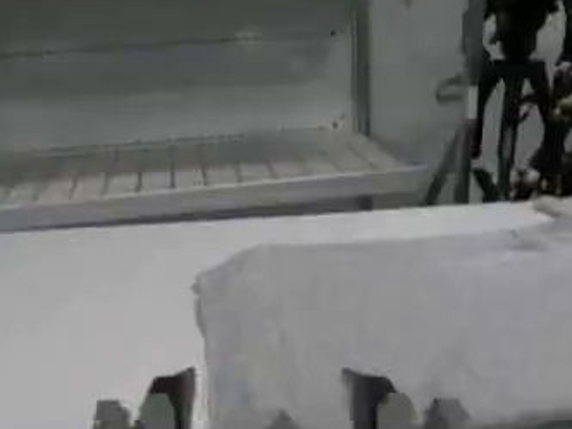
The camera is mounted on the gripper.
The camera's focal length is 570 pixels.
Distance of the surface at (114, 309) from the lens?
41.2 cm.
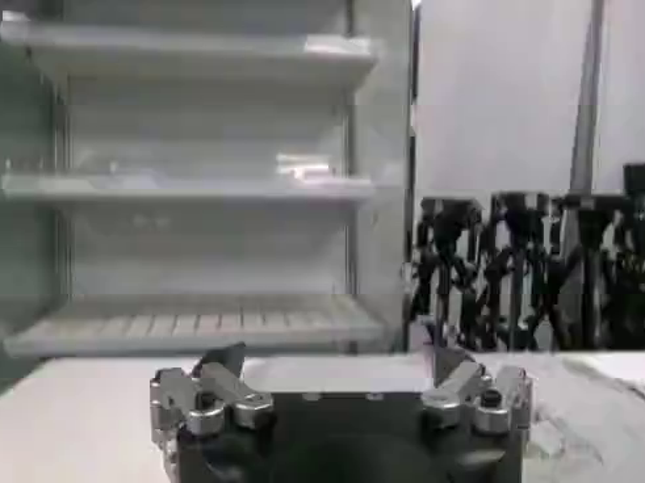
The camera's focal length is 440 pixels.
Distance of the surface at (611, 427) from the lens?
53.7 cm.
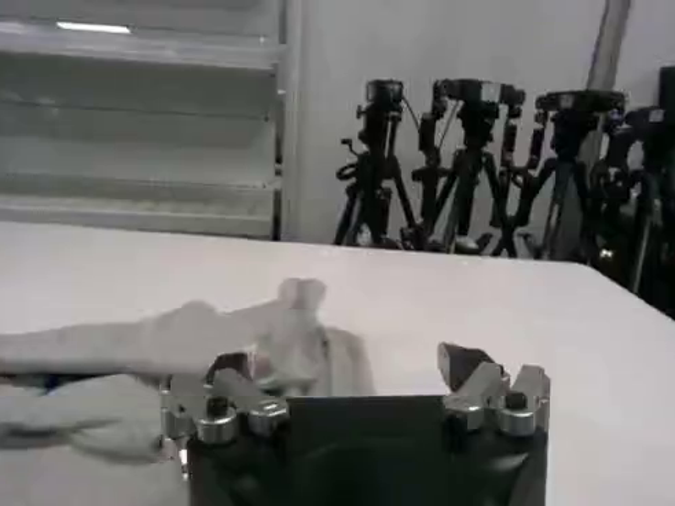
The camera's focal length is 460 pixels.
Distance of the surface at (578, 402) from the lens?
34.0 cm.
